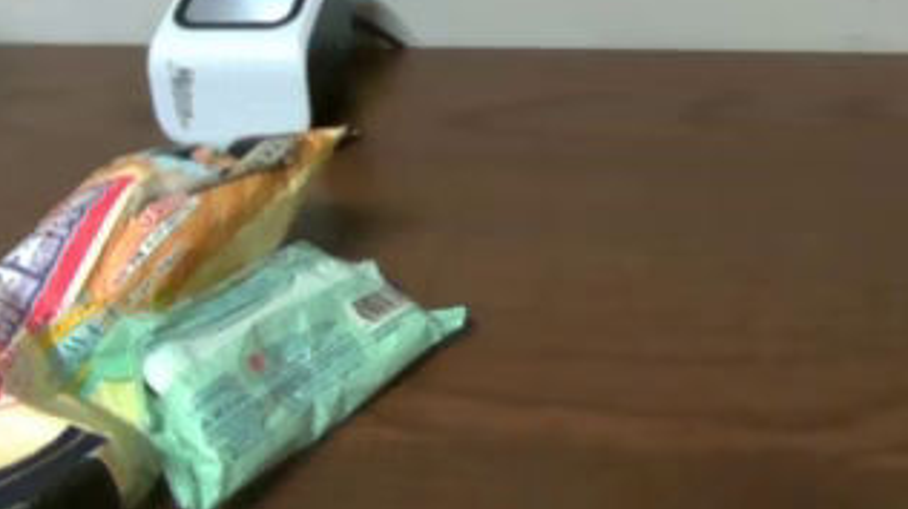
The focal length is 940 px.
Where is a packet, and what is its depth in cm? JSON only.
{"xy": [262, 358], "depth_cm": 31.2}
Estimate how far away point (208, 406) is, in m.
0.290
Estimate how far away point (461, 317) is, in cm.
36.9
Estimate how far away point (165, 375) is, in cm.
29.2
